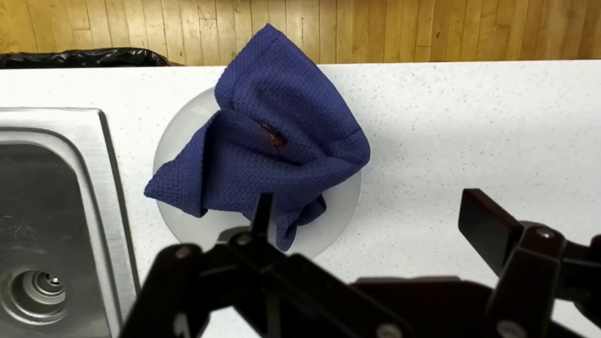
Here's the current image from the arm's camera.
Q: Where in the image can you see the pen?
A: I can't spot any pen.
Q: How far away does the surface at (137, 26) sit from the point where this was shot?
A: Its depth is about 43.7 inches.
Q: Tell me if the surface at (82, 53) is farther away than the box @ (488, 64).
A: I can't tell, because I don't see any box.
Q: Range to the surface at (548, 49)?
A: Roughly 47.7 inches from the viewpoint.
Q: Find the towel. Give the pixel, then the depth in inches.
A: (281, 173), 12.3 inches
